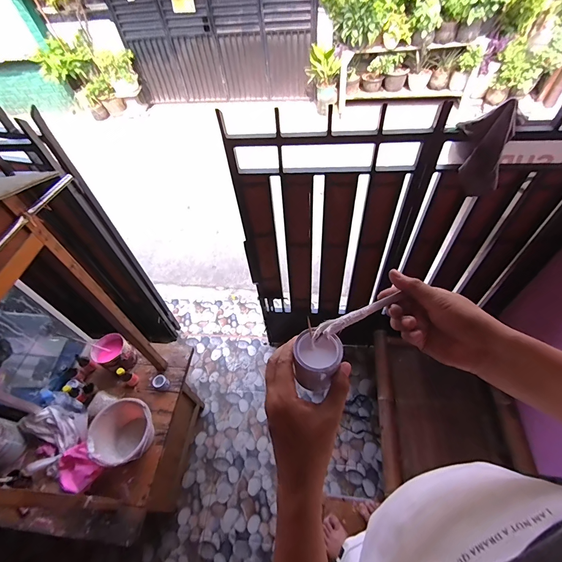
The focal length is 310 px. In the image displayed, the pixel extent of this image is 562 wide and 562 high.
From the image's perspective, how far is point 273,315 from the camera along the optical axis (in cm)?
202.9

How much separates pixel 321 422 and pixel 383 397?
1657 mm

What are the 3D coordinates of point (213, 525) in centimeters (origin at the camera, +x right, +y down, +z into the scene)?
(-38.3, 139.2, 176.2)

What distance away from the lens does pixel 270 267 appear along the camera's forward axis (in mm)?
1636

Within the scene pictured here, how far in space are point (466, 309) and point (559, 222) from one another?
147.8 cm

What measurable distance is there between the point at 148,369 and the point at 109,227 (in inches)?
28.95

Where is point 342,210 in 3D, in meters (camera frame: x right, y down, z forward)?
(0.267, -0.303, 1.337)

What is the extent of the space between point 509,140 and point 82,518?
2.06 m

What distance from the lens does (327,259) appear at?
1.61m

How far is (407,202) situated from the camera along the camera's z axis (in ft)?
4.10

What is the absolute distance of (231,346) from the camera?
7.884 feet

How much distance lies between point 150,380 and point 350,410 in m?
1.28

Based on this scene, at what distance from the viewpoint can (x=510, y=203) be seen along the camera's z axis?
1.25 meters

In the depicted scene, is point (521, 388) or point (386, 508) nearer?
point (521, 388)

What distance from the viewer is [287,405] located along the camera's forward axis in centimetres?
32.4

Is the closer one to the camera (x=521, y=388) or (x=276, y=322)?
(x=521, y=388)

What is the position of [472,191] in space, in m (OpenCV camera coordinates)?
(0.696, -0.325, 1.128)

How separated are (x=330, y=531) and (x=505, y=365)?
114.1cm

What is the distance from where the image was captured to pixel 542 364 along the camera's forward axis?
31.2cm

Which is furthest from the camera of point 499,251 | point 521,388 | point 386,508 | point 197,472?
point 197,472

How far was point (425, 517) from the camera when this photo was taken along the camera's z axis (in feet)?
1.09

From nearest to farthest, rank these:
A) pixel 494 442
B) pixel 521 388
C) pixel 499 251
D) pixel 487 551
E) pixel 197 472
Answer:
pixel 487 551, pixel 521 388, pixel 499 251, pixel 494 442, pixel 197 472
